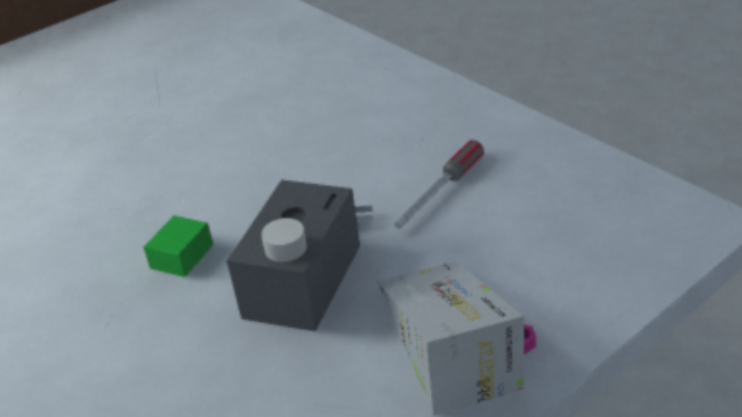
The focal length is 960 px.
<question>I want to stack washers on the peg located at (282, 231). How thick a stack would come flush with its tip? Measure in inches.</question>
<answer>Approx. 0.6 inches</answer>
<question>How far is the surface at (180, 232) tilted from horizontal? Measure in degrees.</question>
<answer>Approx. 0 degrees</answer>
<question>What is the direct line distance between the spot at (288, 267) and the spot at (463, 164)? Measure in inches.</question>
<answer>Approx. 8.8 inches</answer>
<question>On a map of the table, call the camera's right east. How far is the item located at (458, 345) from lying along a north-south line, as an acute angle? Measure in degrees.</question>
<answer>Approx. 10 degrees</answer>
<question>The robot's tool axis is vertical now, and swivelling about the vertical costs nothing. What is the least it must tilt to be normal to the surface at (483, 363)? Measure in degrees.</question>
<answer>Approx. 90 degrees</answer>
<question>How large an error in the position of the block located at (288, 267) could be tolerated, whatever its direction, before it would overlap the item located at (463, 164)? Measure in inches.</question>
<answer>Approx. 1.2 inches</answer>
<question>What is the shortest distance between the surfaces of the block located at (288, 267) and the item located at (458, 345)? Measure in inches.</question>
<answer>Approx. 1.1 inches</answer>
